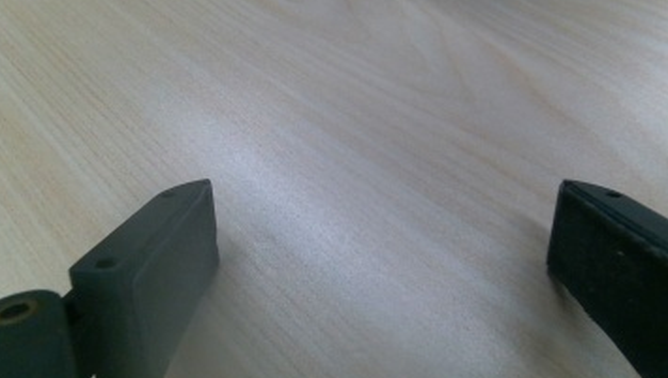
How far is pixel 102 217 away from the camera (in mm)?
111

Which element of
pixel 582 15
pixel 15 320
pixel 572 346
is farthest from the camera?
pixel 582 15

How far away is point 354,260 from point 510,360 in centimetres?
4.2

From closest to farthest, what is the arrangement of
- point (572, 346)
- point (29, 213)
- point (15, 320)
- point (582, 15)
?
1. point (15, 320)
2. point (572, 346)
3. point (29, 213)
4. point (582, 15)

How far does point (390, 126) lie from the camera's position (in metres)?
0.120

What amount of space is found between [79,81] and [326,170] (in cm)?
8.7

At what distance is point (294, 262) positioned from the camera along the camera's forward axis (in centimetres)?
10.3

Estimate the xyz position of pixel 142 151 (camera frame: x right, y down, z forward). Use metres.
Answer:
(-0.056, -0.011, 0.120)

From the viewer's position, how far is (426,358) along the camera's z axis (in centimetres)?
9.2

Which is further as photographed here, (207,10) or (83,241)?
(207,10)

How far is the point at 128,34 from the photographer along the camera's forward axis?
0.142 m

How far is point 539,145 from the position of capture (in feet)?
0.380

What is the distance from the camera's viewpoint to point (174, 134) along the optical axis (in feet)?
0.400

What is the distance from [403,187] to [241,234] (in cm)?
4.5

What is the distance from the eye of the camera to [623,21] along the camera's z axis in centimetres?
13.8

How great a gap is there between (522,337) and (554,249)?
0.022 m

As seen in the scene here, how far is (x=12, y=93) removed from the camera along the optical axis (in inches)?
5.19

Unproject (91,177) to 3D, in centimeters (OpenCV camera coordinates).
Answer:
(-6.8, -0.3, 11.6)

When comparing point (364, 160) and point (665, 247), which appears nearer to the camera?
point (665, 247)

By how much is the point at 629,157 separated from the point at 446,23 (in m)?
0.071

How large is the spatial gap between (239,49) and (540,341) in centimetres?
12.2

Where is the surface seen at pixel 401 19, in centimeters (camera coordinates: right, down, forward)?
(2.4, -5.9, 14.1)

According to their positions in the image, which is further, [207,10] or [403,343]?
[207,10]
